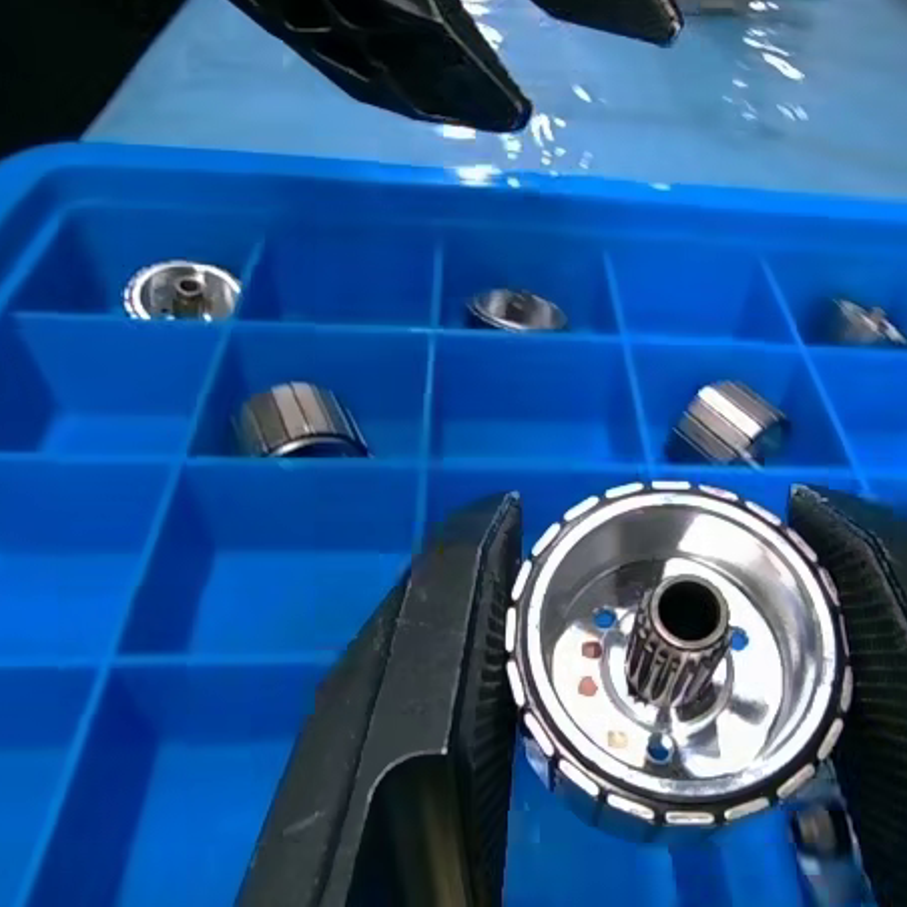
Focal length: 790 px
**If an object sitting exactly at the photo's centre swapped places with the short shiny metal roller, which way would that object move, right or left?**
Right.

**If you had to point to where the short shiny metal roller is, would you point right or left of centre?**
Right.

